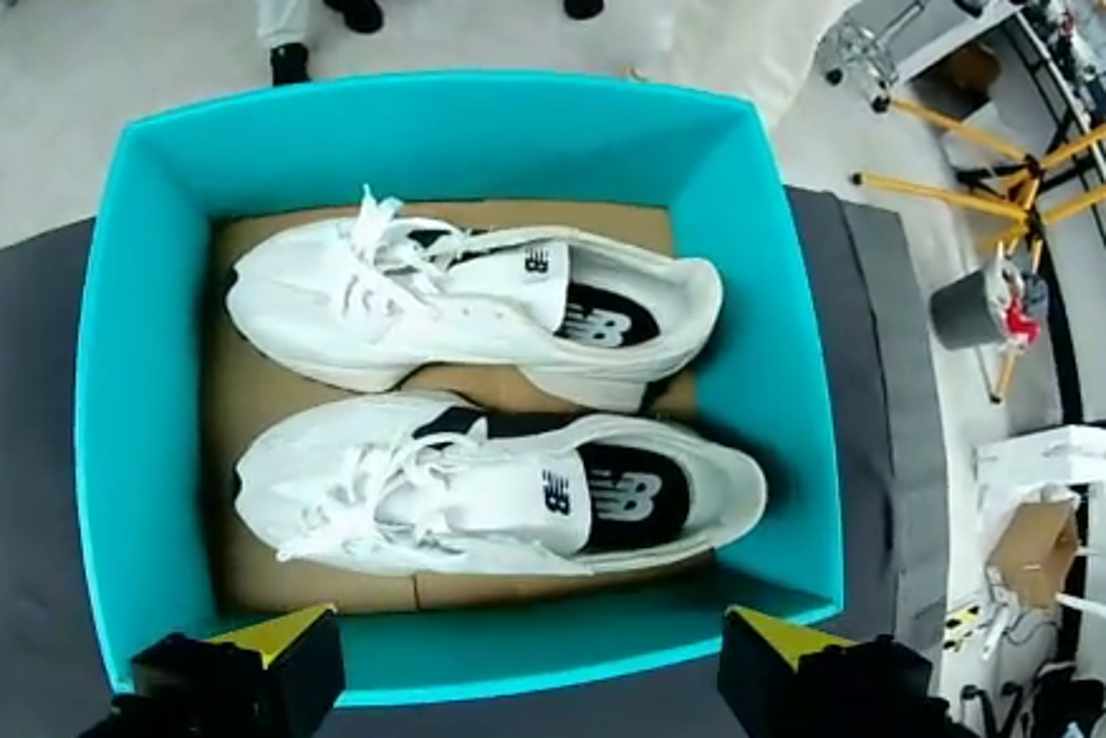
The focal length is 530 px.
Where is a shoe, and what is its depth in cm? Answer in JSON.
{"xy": [390, 483], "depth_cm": 24.4}
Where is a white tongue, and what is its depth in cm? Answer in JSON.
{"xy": [526, 274], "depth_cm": 25.6}
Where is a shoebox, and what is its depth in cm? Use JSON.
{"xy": [650, 165], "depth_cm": 32.7}
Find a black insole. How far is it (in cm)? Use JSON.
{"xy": [637, 483], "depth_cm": 30.8}
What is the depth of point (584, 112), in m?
0.27
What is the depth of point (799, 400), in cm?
26.1
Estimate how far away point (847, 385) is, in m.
0.41
